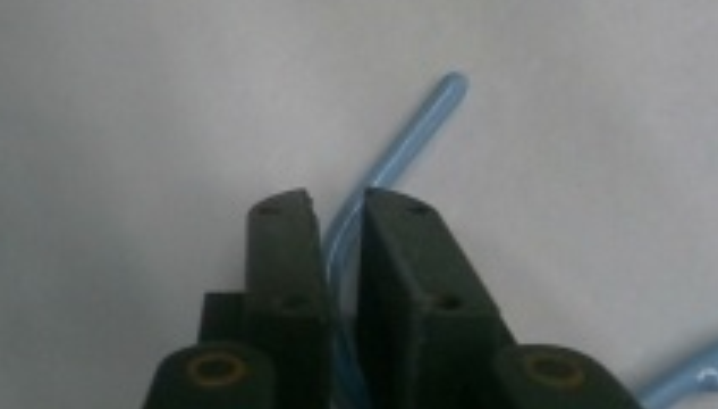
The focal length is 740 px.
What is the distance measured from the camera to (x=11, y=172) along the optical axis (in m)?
0.119

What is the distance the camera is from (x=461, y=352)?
75 millimetres

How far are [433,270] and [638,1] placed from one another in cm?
7.4

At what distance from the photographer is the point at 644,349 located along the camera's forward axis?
112 mm

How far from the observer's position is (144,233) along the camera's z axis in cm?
11.6

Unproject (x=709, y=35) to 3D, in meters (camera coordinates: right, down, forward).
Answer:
(0.056, -0.027, 0.128)

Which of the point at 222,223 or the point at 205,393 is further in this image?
the point at 222,223

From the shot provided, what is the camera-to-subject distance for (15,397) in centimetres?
10.8

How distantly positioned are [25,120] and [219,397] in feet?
0.262

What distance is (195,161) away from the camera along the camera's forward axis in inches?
4.72

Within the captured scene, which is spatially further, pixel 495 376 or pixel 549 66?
pixel 549 66

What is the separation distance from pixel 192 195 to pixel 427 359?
5.8cm

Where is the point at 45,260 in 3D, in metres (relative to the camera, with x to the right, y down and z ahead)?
(-0.051, 0.009, 0.114)

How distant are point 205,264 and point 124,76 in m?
0.037

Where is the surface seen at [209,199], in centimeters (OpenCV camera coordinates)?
(-2.4, -0.1, 11.8)

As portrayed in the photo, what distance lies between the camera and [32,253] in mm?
115

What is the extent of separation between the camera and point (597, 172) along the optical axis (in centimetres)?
12.1

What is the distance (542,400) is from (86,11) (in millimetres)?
103

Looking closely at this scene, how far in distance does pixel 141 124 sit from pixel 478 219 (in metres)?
0.057

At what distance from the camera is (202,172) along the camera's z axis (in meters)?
0.119

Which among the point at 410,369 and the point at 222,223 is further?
the point at 222,223
